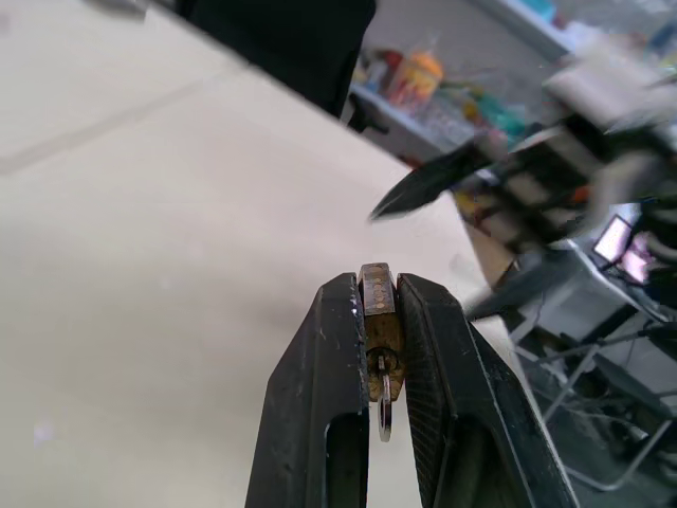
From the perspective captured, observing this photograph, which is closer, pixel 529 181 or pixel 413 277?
pixel 413 277

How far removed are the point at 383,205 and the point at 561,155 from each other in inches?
3.36

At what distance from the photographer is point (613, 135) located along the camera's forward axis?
0.607 ft

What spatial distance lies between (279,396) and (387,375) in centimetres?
3.0

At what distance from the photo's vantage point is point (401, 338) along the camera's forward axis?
0.09m

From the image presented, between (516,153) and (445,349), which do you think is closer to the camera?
(445,349)

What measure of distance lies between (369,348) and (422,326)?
0.055 feet

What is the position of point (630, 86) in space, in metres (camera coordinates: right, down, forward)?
(0.127, -0.074, 0.179)

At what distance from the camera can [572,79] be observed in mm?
184

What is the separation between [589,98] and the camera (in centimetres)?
18.0

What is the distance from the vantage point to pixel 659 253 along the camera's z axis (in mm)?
282

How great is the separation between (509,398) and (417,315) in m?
0.02

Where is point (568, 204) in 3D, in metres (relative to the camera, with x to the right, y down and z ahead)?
(0.107, -0.024, 0.192)

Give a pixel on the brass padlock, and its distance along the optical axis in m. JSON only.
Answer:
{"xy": [378, 322], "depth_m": 0.088}

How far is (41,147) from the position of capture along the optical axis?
236mm

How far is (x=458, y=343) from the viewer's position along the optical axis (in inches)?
2.70

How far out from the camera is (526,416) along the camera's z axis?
61mm

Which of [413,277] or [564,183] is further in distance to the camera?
[564,183]
